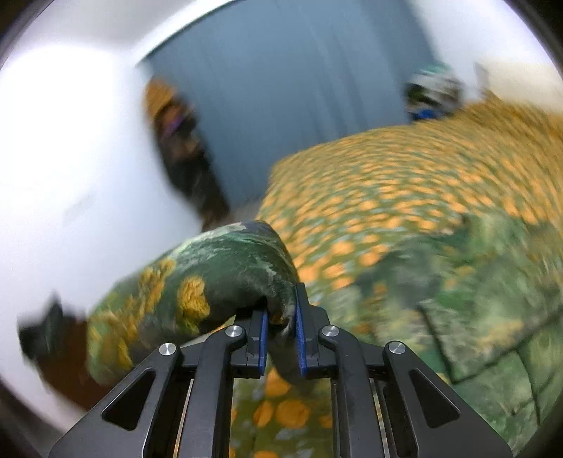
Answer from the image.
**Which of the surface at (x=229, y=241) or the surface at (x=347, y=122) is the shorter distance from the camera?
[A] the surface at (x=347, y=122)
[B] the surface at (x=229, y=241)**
[B] the surface at (x=229, y=241)

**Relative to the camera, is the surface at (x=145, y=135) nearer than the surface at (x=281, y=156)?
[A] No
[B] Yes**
[B] Yes

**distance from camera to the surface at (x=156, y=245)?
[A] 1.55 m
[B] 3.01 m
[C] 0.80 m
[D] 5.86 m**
[A] 1.55 m

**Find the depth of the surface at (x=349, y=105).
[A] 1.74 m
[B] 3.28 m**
[A] 1.74 m

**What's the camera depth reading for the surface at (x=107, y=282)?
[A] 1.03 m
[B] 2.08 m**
[A] 1.03 m

